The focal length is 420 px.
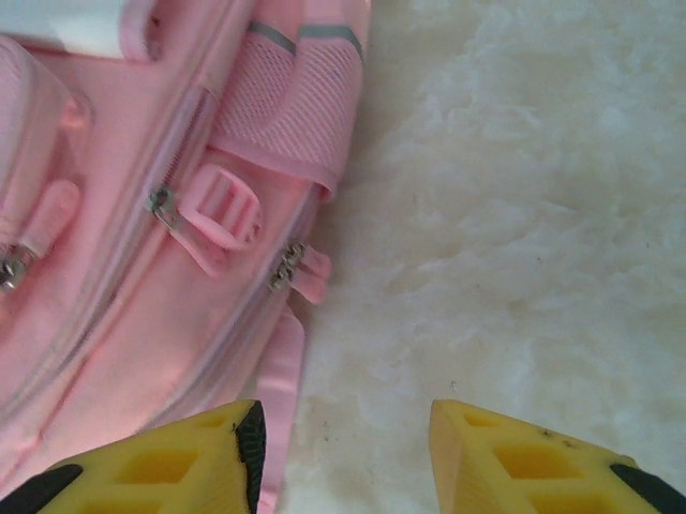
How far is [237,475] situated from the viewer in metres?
0.077

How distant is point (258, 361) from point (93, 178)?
0.131m

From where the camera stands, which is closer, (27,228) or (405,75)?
(27,228)

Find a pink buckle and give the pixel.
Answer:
(220,209)

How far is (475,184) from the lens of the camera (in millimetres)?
266

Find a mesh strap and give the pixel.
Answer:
[295, 96]

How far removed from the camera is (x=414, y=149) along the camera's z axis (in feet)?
0.909

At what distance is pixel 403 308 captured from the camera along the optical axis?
9.85 inches

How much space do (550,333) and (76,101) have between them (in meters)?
0.262

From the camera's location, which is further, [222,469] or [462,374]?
[462,374]

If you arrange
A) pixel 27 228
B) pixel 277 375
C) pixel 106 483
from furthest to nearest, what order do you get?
pixel 277 375, pixel 27 228, pixel 106 483

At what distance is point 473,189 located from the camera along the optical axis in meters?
0.265

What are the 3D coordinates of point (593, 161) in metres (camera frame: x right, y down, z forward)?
(0.156, -0.060, 0.261)

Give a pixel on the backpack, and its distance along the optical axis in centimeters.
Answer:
[130,214], 16.2 centimeters

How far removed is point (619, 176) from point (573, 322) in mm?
98

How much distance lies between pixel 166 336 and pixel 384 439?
0.432ft

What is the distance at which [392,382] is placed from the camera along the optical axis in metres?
0.240

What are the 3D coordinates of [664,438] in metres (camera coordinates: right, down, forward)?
(0.167, 0.095, 0.218)

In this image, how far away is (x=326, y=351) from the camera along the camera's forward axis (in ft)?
0.815

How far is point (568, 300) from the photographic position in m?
0.241
